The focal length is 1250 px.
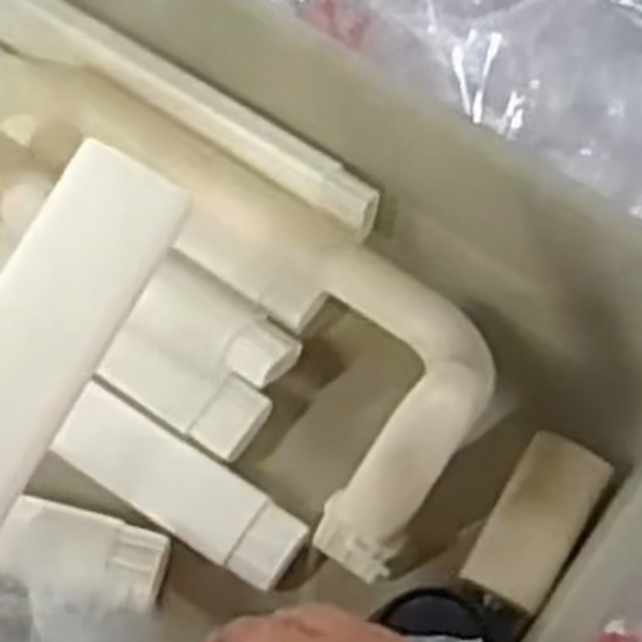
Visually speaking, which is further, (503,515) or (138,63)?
(138,63)

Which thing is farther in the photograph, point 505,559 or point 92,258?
point 505,559

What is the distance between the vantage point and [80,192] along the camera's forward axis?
13.84 inches

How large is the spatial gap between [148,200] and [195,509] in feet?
0.615

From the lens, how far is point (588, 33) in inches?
24.06

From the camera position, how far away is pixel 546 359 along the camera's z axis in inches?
21.27

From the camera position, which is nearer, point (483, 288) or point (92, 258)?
point (92, 258)

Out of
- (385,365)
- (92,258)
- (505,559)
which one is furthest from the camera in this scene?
(385,365)

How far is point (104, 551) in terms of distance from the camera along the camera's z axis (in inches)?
19.64

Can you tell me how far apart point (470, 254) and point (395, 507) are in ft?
0.391

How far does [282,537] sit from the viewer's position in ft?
1.639

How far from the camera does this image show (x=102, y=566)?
0.489 m

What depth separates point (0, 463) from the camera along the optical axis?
338 millimetres

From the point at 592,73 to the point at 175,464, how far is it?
267 mm

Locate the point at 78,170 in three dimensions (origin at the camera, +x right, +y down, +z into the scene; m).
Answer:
(-0.067, -0.041, 0.354)

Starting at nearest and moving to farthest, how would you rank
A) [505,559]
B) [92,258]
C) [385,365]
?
[92,258] < [505,559] < [385,365]

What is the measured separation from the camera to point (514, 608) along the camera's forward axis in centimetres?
47.8

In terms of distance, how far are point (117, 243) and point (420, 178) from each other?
0.658 feet

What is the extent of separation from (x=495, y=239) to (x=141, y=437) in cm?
16.7

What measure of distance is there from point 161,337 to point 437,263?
0.126m

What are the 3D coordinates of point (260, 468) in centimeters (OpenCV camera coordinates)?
(-2.6, 6.2, 52.1)

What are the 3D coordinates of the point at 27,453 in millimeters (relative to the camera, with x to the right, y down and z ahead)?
(-80, 36, 342)

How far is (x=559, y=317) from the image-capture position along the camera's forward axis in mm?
528
